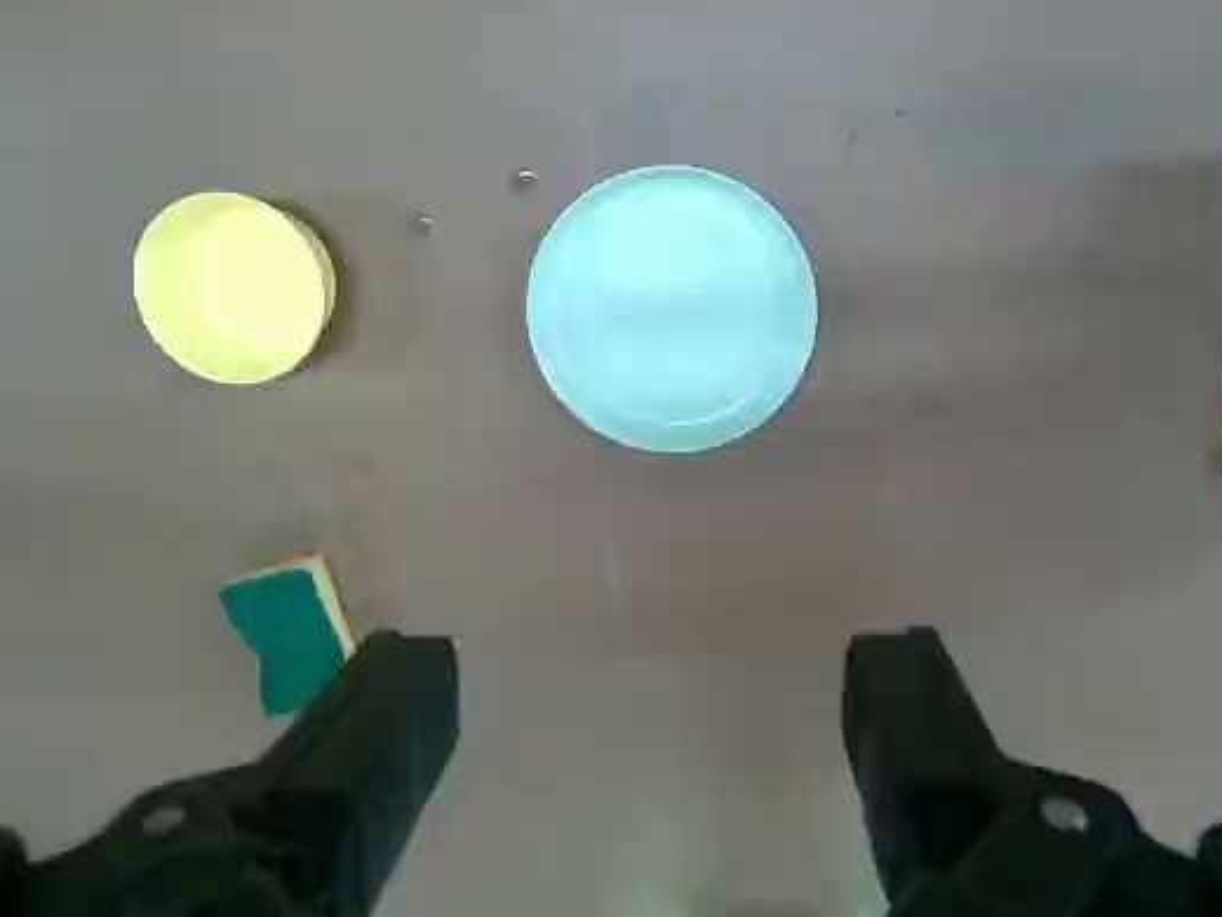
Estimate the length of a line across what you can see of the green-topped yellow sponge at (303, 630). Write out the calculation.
Physical size ≈ 6.9 cm
Endpoints: (252, 652), (344, 614)
Apparent size = √((344 − 252)² + (652 − 614)²) = 100 px
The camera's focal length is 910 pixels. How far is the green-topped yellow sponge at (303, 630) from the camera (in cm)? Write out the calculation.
Depth = focal length × physical size / apparent size = 910 × 6.9 / 100 = 62.8 cm
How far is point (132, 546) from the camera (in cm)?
64.2
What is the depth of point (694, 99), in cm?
56.4
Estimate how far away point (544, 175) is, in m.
0.577
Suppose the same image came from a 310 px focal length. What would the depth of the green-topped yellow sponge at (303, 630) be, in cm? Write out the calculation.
Depth = focal length × physical size / apparent size = 310 × 6.9 / 100 = 21.4 cm
